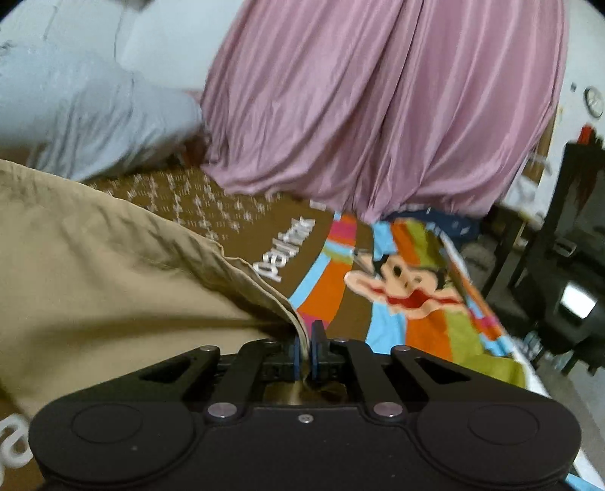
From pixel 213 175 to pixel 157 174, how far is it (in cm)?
22.5

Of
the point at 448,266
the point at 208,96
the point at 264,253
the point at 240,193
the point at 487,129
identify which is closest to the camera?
the point at 264,253

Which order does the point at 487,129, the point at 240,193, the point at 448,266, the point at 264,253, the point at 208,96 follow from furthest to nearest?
the point at 208,96 > the point at 487,129 > the point at 240,193 > the point at 448,266 > the point at 264,253

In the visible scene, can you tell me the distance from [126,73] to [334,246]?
1069 millimetres

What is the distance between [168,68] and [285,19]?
30.08 inches

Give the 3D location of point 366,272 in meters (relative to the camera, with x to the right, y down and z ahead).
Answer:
(0.153, 0.030, 0.704)

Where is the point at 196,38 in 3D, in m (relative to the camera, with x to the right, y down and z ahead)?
(-0.630, -1.278, 1.150)

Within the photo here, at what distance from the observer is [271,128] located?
1040 mm

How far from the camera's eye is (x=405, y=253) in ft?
2.800

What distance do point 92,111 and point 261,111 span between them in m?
0.737

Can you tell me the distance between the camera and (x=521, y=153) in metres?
1.055

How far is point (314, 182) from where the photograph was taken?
1.234 m

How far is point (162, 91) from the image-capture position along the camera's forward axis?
3.022ft

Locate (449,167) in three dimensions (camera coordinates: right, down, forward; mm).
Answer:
(694, -451, 1190)

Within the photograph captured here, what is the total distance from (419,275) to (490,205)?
2.595ft

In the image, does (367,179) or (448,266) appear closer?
(448,266)

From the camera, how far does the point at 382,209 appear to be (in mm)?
1247

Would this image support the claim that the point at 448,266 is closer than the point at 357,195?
Yes

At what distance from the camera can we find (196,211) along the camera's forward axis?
2.408ft

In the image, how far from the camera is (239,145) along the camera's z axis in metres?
1.200

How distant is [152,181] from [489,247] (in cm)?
134.3

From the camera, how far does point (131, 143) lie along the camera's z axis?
0.758 meters

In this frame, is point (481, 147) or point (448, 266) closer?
point (448, 266)
